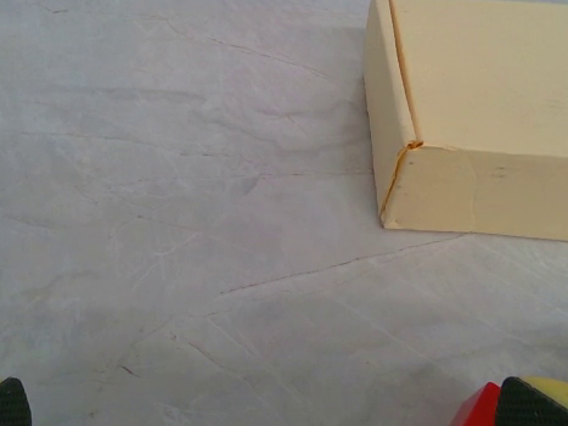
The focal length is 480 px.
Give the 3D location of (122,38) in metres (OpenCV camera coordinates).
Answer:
(-0.090, -0.097, 0.263)

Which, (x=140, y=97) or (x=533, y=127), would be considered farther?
(x=140, y=97)

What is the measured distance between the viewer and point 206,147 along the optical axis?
8.40 inches

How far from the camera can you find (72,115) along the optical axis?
0.221 metres

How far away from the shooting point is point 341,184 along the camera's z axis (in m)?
0.205

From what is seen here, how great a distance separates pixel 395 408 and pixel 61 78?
21.6 cm

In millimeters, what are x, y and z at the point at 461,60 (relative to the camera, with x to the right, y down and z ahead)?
(70, -60, 193)

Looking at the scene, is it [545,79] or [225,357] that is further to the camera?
[545,79]

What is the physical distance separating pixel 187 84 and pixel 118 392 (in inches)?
6.09

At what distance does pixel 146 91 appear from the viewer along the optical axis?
235 mm

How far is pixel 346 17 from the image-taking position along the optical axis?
0.952ft

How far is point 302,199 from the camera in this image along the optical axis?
0.198 m

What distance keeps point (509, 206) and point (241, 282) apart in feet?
0.337

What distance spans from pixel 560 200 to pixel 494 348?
0.196 ft

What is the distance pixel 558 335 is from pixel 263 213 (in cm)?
11.4

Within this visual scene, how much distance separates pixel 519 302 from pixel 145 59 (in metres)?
0.211

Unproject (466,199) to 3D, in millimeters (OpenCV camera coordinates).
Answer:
(66, -5, 178)

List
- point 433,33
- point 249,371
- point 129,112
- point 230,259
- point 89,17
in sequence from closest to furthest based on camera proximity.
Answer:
point 249,371, point 230,259, point 433,33, point 129,112, point 89,17

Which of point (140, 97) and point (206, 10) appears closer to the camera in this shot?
point (140, 97)

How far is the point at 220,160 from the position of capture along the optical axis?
0.686ft

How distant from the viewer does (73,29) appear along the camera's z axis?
10.48 inches

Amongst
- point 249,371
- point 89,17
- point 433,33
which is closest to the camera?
point 249,371

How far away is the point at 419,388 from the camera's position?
0.500 feet
